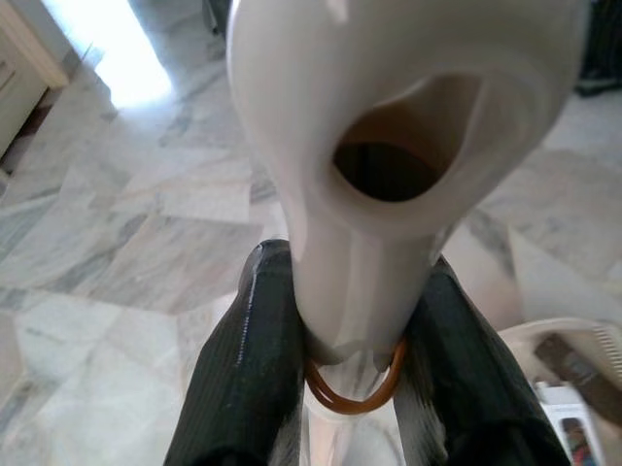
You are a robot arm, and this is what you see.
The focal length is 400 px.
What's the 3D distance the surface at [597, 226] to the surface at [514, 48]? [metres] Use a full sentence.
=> The direct distance between the surface at [597, 226] and the surface at [514, 48] works out to 1.041 metres.
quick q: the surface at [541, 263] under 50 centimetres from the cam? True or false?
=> False
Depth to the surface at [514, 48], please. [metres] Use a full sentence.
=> The surface at [514, 48] has a depth from the camera of 0.056 metres.
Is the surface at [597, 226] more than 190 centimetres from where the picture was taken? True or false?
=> False
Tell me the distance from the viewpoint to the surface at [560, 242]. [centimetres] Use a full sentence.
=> Looking through the camera, the surface at [560, 242] is about 89.1 centimetres away.
